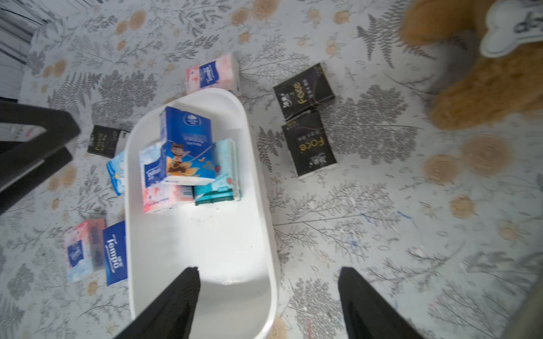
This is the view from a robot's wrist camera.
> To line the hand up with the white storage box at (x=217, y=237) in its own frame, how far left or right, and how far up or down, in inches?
2.7 inches left, 3.8 inches down
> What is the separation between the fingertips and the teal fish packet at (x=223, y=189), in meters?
0.144 meters
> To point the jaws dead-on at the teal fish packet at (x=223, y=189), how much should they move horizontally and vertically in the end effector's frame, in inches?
2.2 inches left, 1.3 inches down
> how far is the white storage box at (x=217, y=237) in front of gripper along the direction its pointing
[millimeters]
123 millimeters
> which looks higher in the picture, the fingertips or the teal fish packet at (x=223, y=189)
the teal fish packet at (x=223, y=189)
